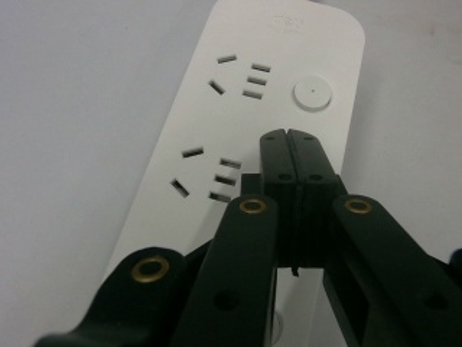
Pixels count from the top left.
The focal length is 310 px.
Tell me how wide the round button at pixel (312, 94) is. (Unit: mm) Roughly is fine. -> 15 mm
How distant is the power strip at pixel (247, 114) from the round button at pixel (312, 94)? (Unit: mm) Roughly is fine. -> 26 mm
